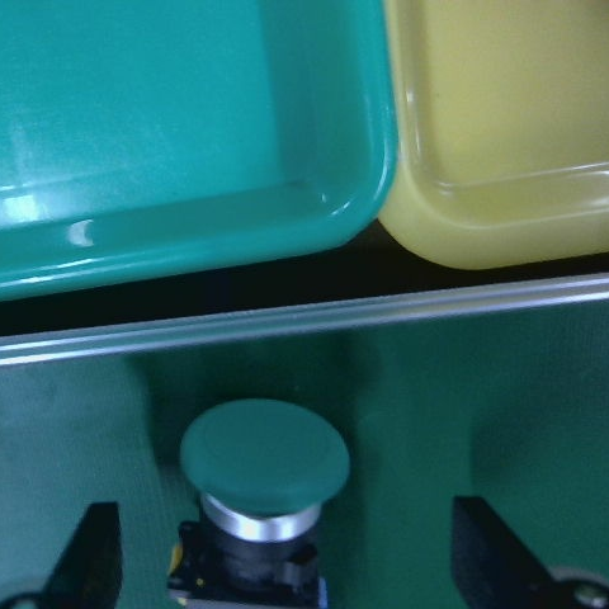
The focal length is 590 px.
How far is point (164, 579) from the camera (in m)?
0.165
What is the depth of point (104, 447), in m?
0.156
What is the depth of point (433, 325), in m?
0.146
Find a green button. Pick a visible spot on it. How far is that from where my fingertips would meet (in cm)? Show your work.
Where the fingertips would meet: pixel (281, 517), depth ≈ 16.0 cm
Green button: pixel (268, 457), depth ≈ 14.9 cm
Forward = object depth - fingertip depth = 14.9 - 16.0 = -1.1 cm
Right of the fingertips ≈ -0.4 cm
Down from the fingertips ≈ -1.9 cm
Distance = √(forward² + right² + down²) = √((-1.1)² + (-0.4)² + (-1.9)²) = 2.2 cm
